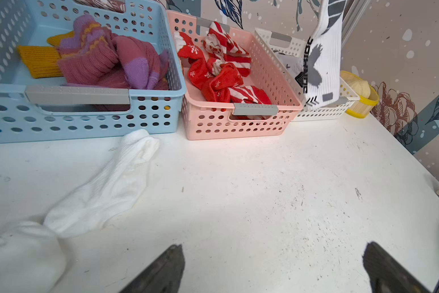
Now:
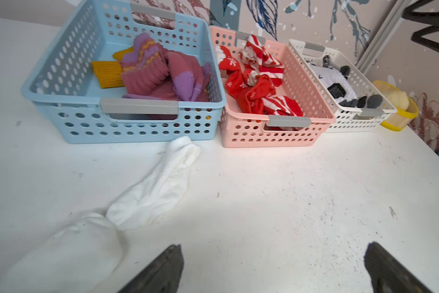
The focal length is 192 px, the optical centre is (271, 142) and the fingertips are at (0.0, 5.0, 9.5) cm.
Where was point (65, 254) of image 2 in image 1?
out of view
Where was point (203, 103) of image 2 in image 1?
[159, 91]
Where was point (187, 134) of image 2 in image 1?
[144, 127]
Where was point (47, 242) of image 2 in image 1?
out of view
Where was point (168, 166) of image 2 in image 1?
[122, 162]
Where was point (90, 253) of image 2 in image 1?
[24, 266]
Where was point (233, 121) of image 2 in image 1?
[195, 111]
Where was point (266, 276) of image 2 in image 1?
[237, 267]
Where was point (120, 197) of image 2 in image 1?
[62, 201]
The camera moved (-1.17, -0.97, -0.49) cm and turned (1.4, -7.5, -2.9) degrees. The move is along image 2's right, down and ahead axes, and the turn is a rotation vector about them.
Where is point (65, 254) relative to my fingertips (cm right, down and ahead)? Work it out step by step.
Same point in image 1: out of view, so can't triangulate
Depth by eye ~ 17.5 cm
Right of the camera ~ -18.9 cm
Down from the camera ~ 9.6 cm
From the fingertips = (right, down, depth) - fingertips = (-18.9, 9.6, 17.5) - (0.0, 5.0, 9.5) = (-18.9, 4.6, 8.0) cm
Between the fingers? no
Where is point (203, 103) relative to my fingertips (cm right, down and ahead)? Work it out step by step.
Same point in image 1: (159, 91)
Lens distortion: small
Corrected for the turn = (159, 91) rotated by (-1.4, 7.5, 2.9) degrees = (193, 94)
Disparity in x = 193 - 203 = -10 px
Pixels from centre = 193 - 271 = -78 px
Depth = (focal length * move right - pixels from centre * move ahead) / disparity = (192 * (-1.17) - (-78) * (-0.49)) / (-10) = (-224.64 - 38.22) / (-10) = -262.86 / (-10) = 26.3 cm
Right of the camera ~ -9.3 cm
Down from the camera ~ -5.1 cm
From the fingertips = (right, down, depth) - fingertips = (-9.3, -5.1, 26.3) - (0.0, 5.0, 9.5) = (-9.3, -10.1, 16.8) cm
Between the fingers? no
